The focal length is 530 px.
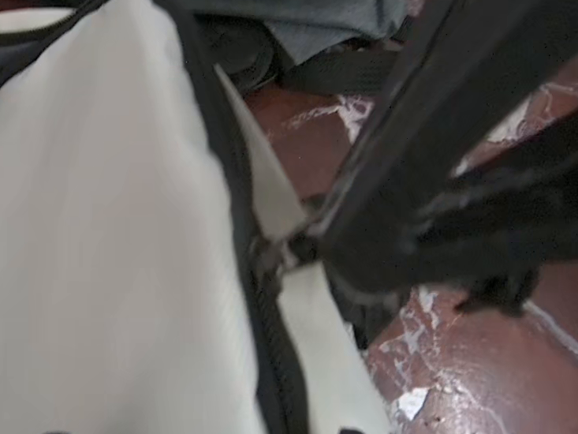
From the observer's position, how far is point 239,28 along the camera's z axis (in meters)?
0.318

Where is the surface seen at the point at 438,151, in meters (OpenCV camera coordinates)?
(0.023, -0.010, 0.089)

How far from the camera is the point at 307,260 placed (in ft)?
0.351

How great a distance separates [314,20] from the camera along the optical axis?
31.7 cm

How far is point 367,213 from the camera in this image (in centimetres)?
9.8

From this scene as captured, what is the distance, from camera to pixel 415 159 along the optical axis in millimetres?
90

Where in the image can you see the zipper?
(276, 368)

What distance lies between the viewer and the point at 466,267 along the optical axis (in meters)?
0.103

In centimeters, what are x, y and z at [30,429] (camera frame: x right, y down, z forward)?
(-8.5, 6.4, 16.8)

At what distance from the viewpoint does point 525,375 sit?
10.88 inches

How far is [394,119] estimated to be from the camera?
0.093 meters
